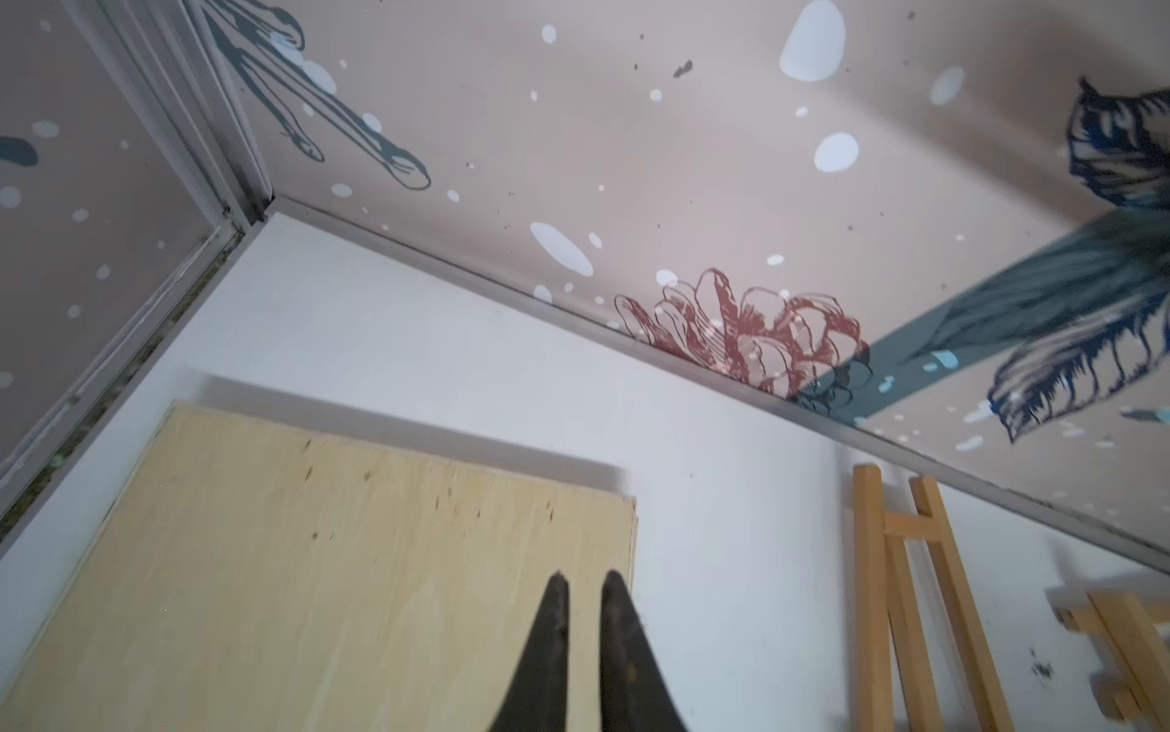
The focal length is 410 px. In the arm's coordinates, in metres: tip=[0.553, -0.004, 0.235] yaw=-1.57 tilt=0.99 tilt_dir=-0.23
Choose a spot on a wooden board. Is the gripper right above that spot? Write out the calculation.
Wooden board: at (311, 581)
Spot straight below the gripper: (482, 590)
Error right in the image ≈ -0.097 m
Error up in the image ≈ 0.005 m
Image right, in the arm's axes = (cos(yaw), sin(yaw)) = (cos(-1.57), sin(-1.57)) = (0.001, -1.000)
Image up, in the arm's axes = (-sin(yaw), cos(yaw)) = (1.000, 0.001)
Move = error right · image right + error up · image up = -0.097 · (0.001, -1.000) + 0.005 · (1.000, 0.001) = (0.005, 0.097) m
New position = tip + move = (0.553, -0.004) + (0.005, 0.097) = (0.558, 0.093) m
Distance to move = √(0.005² + 0.097²) = 0.097 m
Lined up (within 0.02 m)? 0.097 ≥ 0.02, so no
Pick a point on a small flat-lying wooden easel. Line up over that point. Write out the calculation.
Small flat-lying wooden easel: at (887, 603)
Spot straight below the gripper: (482, 590)
Error right in the image ≈ 0.350 m
Error up in the image ≈ -0.012 m
Image right, in the arm's axes = (cos(yaw), sin(yaw)) = (cos(-1.57), sin(-1.57)) = (0.001, -1.000)
Image up, in the arm's axes = (-sin(yaw), cos(yaw)) = (1.000, 0.001)
Move = error right · image right + error up · image up = 0.350 · (0.001, -1.000) + (-0.012) · (1.000, 0.001) = (-0.012, -0.350) m
New position = tip + move = (0.553, -0.004) + (-0.012, -0.350) = (0.541, -0.354) m
Distance to move = √((-0.012)² + (-0.350)²) = 0.350 m
Already lined up (within 0.02 m)? 0.350 ≥ 0.02, so no
